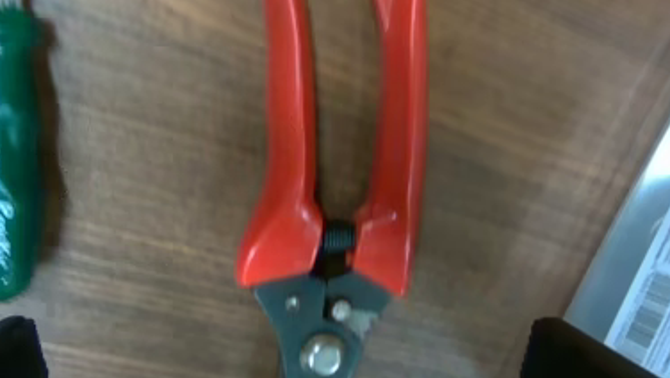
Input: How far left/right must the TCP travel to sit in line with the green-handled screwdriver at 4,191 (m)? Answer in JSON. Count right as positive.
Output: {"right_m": -0.067}
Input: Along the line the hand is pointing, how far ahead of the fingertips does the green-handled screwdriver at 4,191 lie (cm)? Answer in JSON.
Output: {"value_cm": 4.7}
